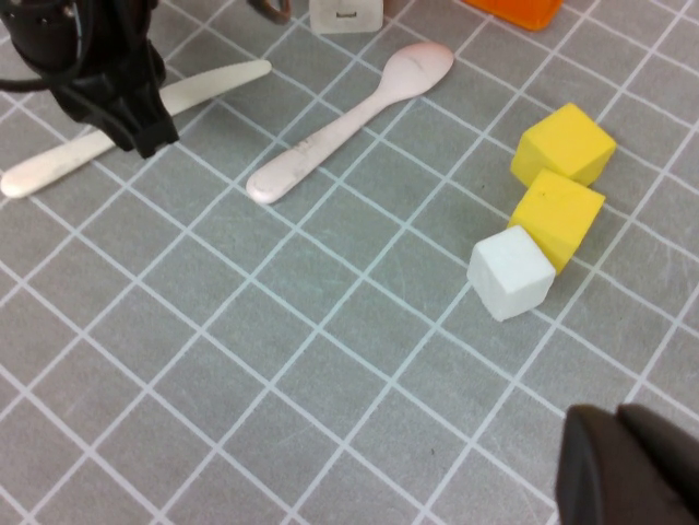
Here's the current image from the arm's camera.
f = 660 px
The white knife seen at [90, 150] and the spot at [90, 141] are 0.6 cm apart.
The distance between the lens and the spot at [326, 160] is 39.8 cm.
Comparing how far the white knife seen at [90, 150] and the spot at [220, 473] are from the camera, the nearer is the spot at [220, 473].
